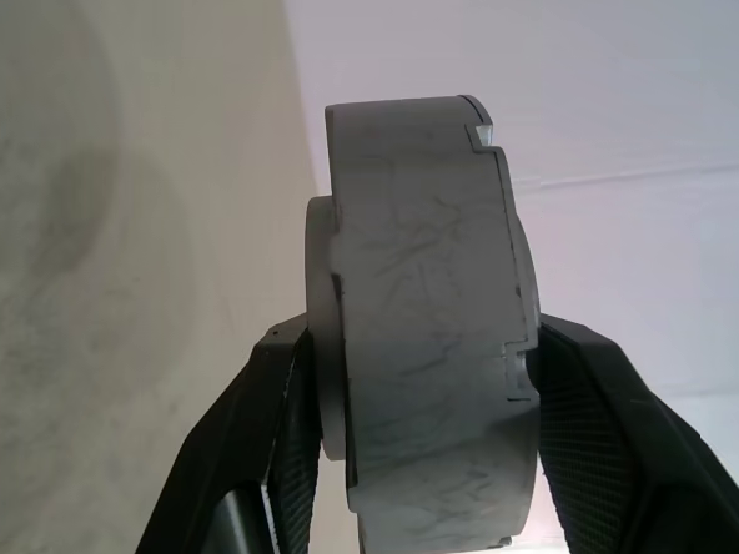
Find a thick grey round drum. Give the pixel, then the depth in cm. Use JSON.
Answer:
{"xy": [420, 352], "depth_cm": 7.8}

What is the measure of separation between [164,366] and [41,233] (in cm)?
8.3

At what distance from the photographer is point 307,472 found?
8.3 centimetres

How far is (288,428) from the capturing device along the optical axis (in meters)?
0.071

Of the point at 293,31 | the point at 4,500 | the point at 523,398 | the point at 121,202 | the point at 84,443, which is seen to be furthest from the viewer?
the point at 293,31

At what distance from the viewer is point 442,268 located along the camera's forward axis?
81 mm

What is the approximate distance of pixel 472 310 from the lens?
0.261 feet

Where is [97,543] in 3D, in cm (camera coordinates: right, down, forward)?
(-8.9, 8.7, 15.9)

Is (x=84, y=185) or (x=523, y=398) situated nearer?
(x=523, y=398)

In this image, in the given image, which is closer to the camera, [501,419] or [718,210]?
[501,419]

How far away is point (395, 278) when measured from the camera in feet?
0.262

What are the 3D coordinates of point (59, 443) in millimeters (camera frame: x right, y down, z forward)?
(-93, 50, 146)

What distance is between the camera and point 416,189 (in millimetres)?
87

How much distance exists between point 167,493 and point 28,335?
10.5 cm

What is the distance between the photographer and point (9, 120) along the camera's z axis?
0.141 m

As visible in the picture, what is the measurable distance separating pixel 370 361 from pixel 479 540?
0.145 ft

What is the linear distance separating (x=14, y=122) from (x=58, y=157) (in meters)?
0.018

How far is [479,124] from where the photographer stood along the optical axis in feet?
0.312
